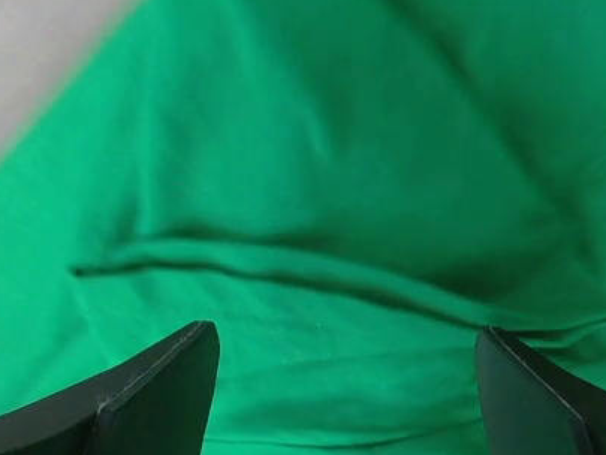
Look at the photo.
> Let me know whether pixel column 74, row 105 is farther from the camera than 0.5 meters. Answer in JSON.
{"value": false}
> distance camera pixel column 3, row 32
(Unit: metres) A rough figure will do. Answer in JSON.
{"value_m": 0.23}
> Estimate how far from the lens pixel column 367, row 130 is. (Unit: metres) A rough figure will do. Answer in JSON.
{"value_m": 0.17}
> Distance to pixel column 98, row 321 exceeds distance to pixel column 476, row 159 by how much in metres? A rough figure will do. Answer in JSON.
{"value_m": 0.08}
